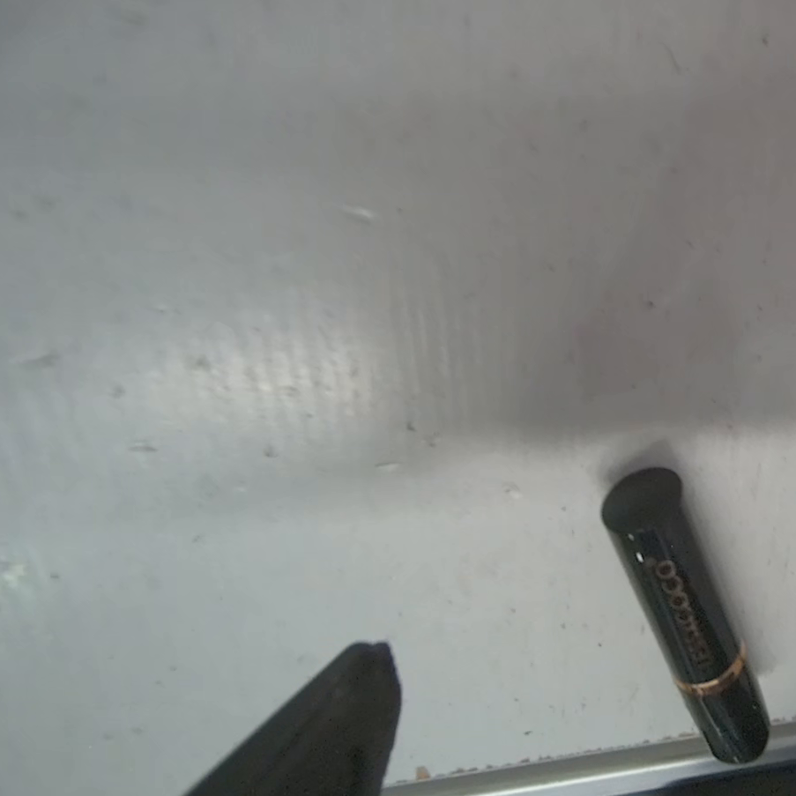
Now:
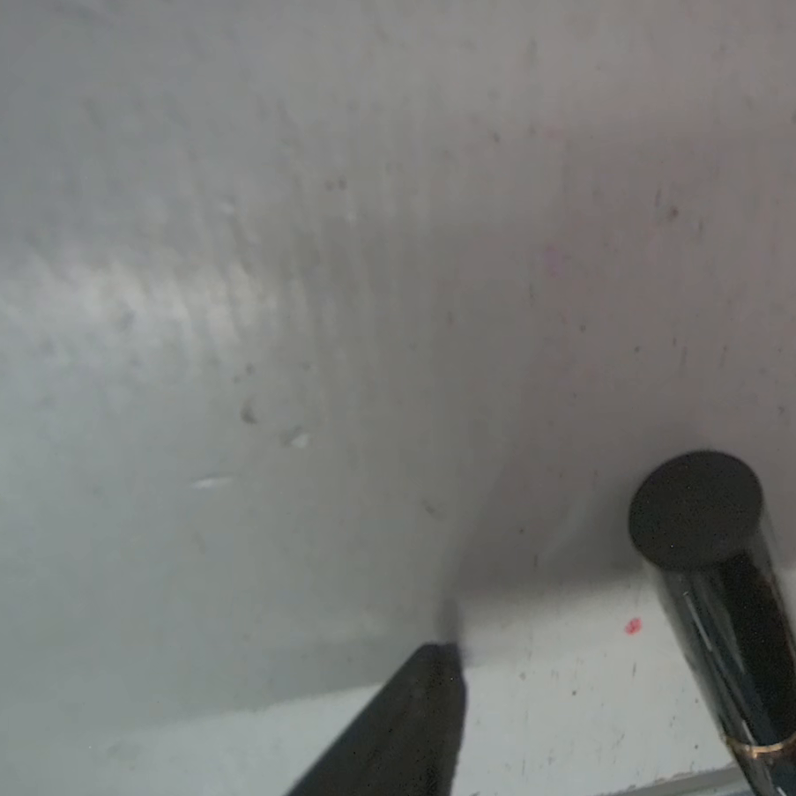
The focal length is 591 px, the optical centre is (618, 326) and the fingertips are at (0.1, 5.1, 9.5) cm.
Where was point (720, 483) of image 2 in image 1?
[653, 490]
